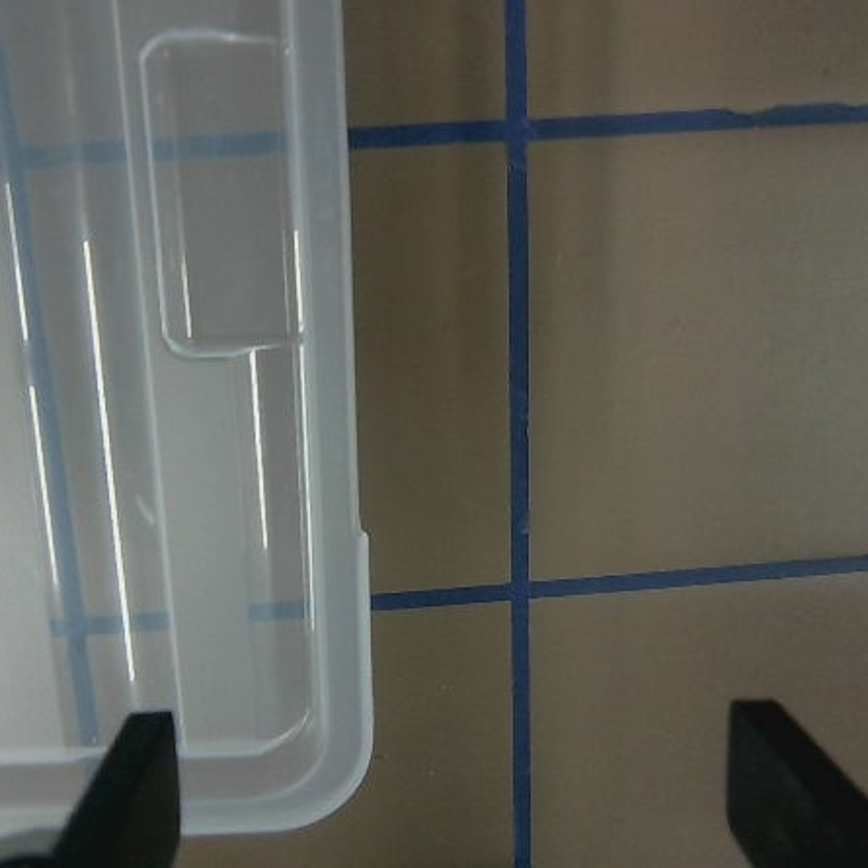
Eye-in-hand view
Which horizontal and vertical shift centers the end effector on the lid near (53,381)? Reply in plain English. Go 17.4 centimeters left and 3.5 centimeters up.
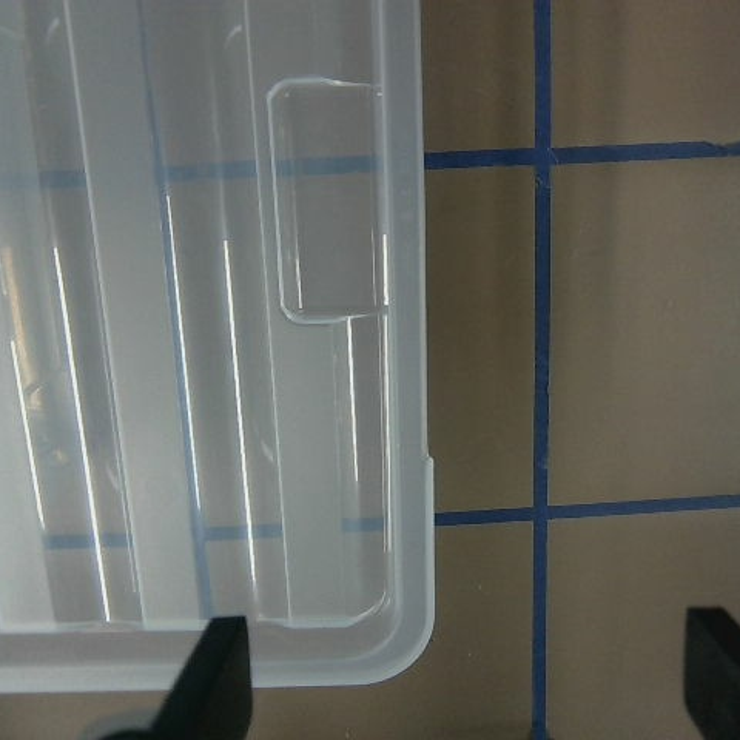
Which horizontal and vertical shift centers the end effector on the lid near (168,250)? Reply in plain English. Go 16.2 centimeters left and 10.0 centimeters up.
